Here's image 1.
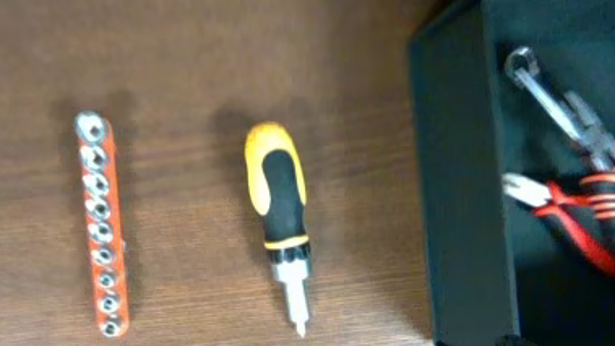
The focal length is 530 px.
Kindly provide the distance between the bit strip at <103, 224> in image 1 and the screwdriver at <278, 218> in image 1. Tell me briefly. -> Approximately 9.4 cm.
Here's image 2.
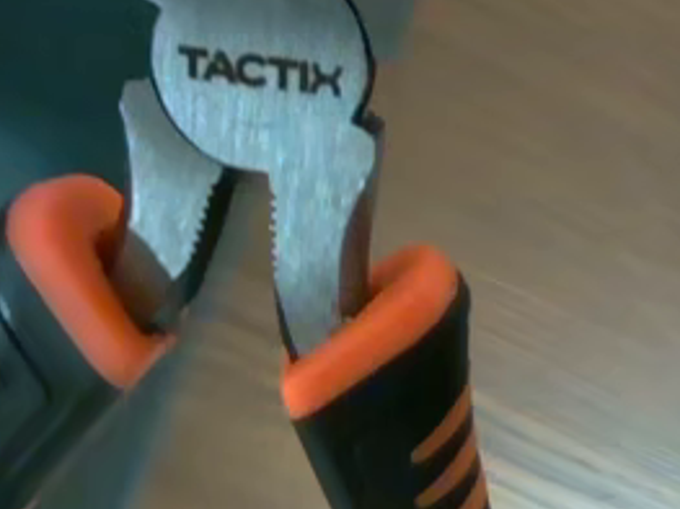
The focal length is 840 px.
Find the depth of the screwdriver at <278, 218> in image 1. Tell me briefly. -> 27.9 cm, roughly.
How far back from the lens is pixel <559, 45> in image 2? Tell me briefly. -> I'd say 27.6 cm.
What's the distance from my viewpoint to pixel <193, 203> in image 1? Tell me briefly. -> Roughly 29.7 cm from the viewpoint.
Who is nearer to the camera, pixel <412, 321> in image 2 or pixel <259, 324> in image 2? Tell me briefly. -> Looks like pixel <412, 321> in image 2.
